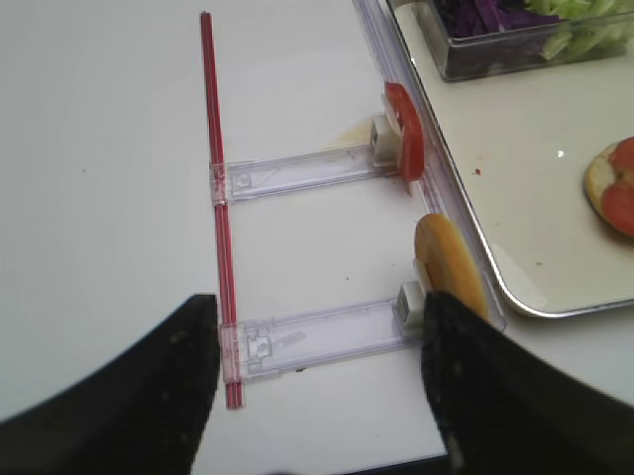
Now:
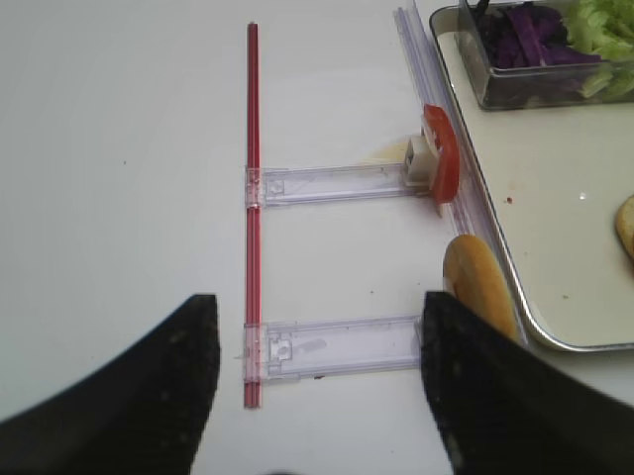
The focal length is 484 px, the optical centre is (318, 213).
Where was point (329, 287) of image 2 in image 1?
[304, 278]
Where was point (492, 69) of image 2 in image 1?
[451, 40]
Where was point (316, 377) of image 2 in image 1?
[297, 370]
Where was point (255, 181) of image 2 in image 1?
[220, 177]
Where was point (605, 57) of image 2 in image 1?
[564, 17]
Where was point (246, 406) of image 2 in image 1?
[229, 407]
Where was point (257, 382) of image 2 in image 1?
[238, 382]
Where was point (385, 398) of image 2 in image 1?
[368, 383]
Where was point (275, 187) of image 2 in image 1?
[242, 181]
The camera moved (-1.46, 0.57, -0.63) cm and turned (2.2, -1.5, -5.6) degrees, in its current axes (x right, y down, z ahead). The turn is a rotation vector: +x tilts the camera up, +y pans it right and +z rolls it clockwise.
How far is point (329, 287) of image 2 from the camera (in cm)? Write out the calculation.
In image 1: (304, 278)
Lens distortion: small
With the camera's turn undone = (304, 278) rotated by (-2.2, 1.5, 5.6) degrees = (309, 296)
Disparity in x = 309 - 329 = -20 px
Pixels from centre = 309 - 318 = -9 px
Depth = (focal length * move right - pixels from centre * move ahead) / disparity = (484 * (-1.46) - (-9) * (-0.63)) / (-20) = (-706.64 - 5.67) / (-20) = -712.31 / (-20) = 35.6 cm
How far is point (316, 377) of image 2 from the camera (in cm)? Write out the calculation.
In image 1: (297, 370)
Lens distortion: small
With the camera's turn undone = (297, 370) rotated by (-2.2, 1.5, 5.6) degrees = (293, 388)
Disparity in x = 293 - 316 = -23 px
Pixels from centre = 293 - 318 = -25 px
Depth = (focal length * move right - pixels from centre * move ahead) / disparity = (484 * (-1.46) - (-25) * (-0.63)) / (-23) = (-706.64 - 15.75) / (-23) = -722.39 / (-23) = 31.4 cm
